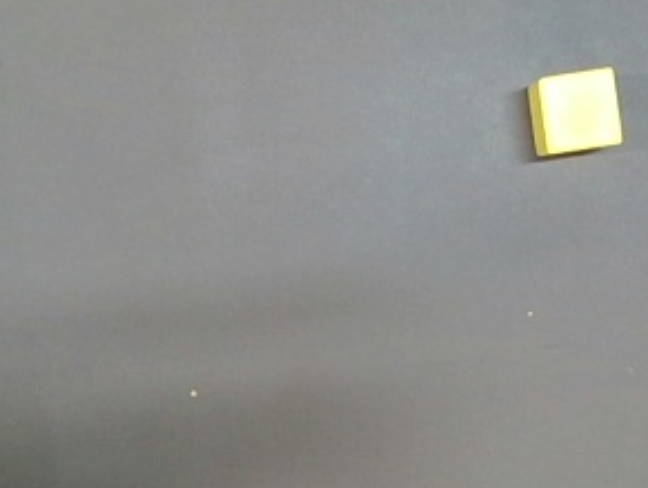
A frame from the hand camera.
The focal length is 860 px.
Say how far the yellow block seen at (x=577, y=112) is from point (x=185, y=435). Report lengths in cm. ~35.1 centimetres
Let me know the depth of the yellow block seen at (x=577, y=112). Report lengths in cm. ~54.3 centimetres
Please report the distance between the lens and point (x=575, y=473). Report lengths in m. ~0.602 metres
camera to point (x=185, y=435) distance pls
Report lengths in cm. ~62.3 centimetres
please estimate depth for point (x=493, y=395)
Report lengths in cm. ~60.3 centimetres
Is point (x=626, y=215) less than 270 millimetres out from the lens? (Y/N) N
